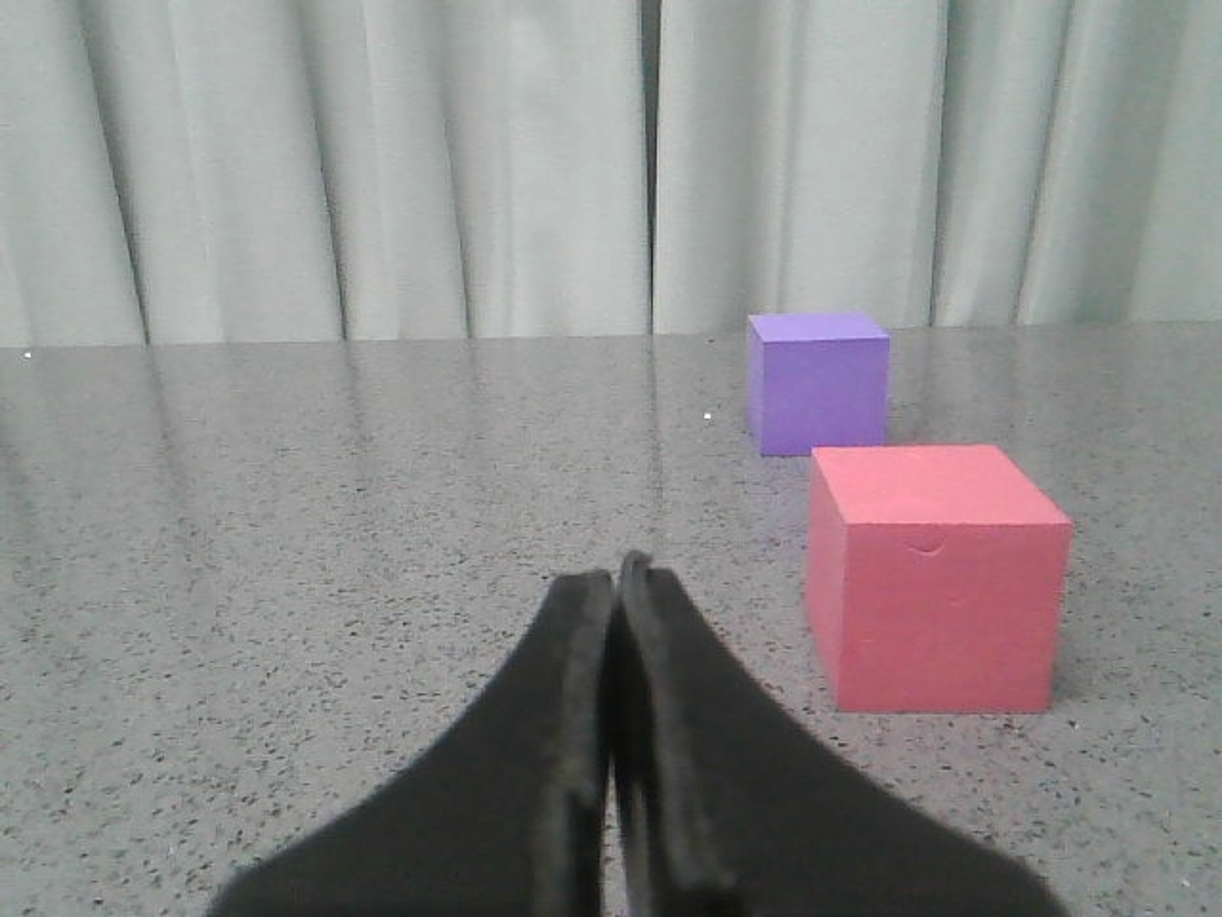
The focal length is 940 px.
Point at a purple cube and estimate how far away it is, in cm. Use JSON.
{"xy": [816, 367], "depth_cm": 45.3}
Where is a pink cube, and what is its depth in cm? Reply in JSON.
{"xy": [940, 549], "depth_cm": 25.7}
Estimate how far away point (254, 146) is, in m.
0.651
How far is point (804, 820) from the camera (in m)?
0.063
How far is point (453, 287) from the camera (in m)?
0.691
